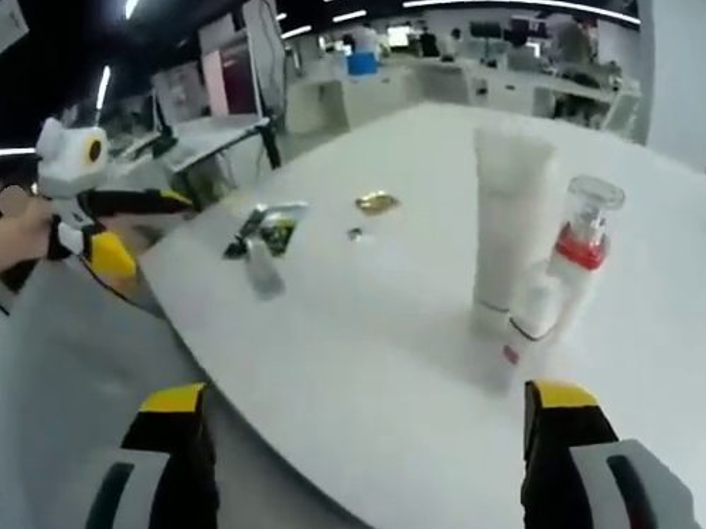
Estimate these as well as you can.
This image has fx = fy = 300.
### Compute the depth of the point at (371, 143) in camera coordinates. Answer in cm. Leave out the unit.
76.3

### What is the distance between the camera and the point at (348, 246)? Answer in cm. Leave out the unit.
41.8

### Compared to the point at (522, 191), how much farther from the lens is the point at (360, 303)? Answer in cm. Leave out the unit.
15.5

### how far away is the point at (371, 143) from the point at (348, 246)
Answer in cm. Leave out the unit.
46.2

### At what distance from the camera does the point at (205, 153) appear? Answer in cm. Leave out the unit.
58.0

